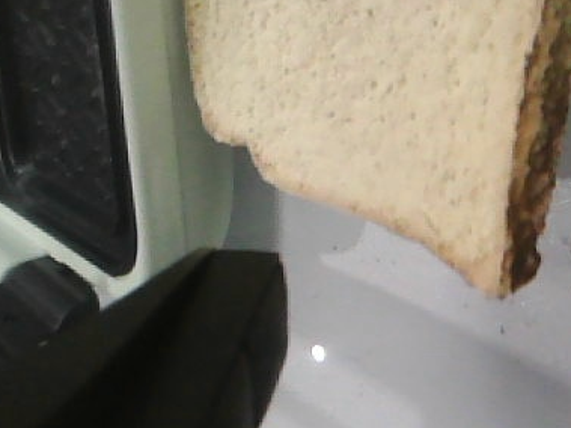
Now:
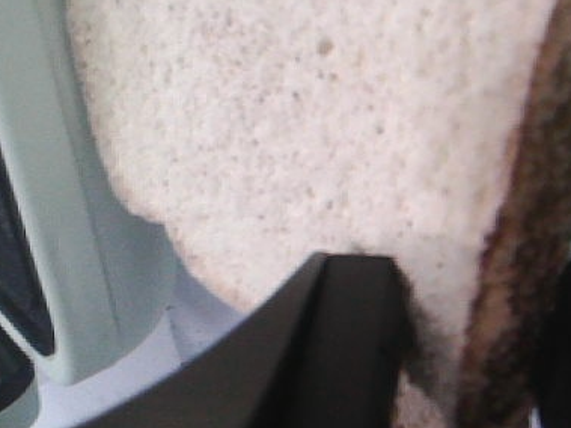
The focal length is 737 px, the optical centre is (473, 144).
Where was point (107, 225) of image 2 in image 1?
[188, 151]
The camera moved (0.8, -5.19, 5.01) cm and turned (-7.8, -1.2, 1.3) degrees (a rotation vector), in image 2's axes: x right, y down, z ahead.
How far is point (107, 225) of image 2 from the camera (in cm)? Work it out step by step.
In image 1: (188, 151)
Lens distortion: small
Without the rotation = (188, 151) rotated by (7.8, 1.2, -1.3) degrees = (203, 57)
Shift in y = 57 - 225 = -168 px
Pixels from centre = 57 - 144 = -87 px
Depth = (focal length · move down - pixels from centre · move ahead) / shift = (737 · (-5.19) - (-87) · 5.01) / (-168) = (-3825.03 - (-435.87)) / (-168) = -3389.16 / (-168) = 20.2 cm
